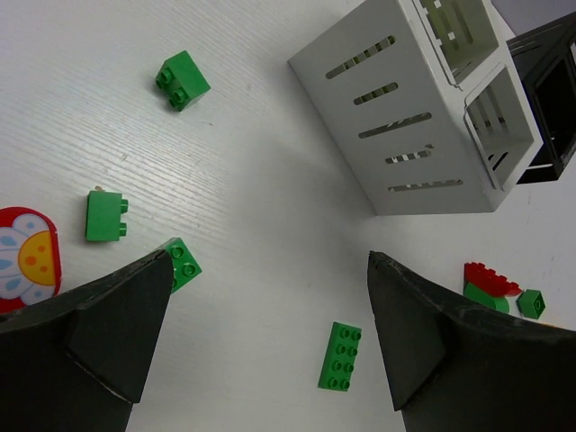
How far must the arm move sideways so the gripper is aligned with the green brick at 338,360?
6.2 centimetres right, roughly.
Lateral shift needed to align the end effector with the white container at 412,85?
10.2 centimetres right.
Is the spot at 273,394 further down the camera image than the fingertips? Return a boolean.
True.
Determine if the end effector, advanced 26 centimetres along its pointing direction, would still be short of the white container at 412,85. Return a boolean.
False
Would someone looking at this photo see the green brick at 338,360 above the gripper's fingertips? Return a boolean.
False.
